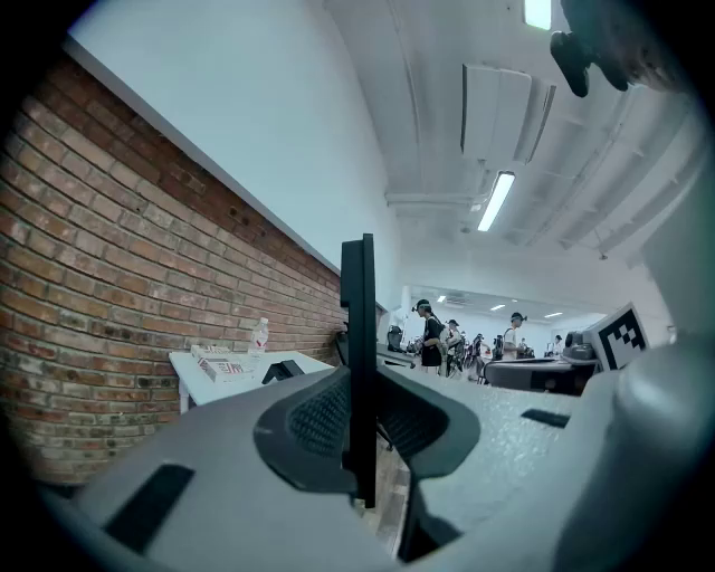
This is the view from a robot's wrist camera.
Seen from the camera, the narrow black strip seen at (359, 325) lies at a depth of 0.101 m.
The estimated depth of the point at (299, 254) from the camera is 1.082 m.
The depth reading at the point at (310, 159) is 0.806 m.
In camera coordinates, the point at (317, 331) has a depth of 1.404 m.
